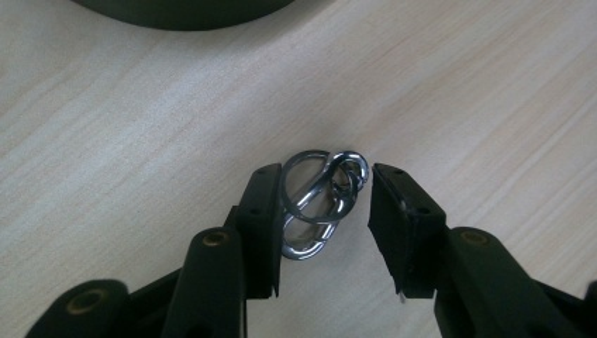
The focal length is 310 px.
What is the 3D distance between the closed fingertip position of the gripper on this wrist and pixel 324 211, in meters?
0.015

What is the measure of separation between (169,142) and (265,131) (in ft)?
0.116

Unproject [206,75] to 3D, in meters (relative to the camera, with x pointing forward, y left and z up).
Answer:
(0.112, 0.034, 0.035)

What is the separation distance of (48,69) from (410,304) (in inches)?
6.61

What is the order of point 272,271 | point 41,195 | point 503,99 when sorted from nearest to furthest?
point 272,271 → point 41,195 → point 503,99

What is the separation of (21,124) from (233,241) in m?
0.092

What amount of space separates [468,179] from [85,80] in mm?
157

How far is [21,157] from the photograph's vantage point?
0.103 metres

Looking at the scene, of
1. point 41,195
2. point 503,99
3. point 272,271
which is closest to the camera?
point 272,271

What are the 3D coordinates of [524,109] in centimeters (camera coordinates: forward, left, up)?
(13.9, -10.3, 2.8)

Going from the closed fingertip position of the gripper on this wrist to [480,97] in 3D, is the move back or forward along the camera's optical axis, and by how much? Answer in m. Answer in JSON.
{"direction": "forward", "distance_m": 0.020}

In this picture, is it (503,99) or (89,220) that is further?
(503,99)

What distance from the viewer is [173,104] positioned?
11.1cm

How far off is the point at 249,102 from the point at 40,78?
70 mm

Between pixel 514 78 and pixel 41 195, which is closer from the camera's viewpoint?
pixel 41 195

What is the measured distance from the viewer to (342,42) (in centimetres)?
12.0

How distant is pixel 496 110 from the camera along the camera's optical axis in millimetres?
136

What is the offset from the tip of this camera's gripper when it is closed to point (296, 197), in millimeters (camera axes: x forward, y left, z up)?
(2, 10, -3)

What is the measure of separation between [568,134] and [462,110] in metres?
0.058

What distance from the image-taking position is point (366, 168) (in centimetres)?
11.5

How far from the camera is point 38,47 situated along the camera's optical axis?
0.101 metres

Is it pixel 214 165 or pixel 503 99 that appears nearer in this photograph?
pixel 214 165

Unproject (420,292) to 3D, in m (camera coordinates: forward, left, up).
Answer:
(0.077, -0.031, -0.031)

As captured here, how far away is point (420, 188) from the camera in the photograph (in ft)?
0.275

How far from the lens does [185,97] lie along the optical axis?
0.111 m

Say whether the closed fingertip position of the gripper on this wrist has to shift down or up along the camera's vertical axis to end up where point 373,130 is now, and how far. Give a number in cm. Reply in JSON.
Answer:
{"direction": "up", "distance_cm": 2.4}

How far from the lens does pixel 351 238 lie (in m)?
0.128
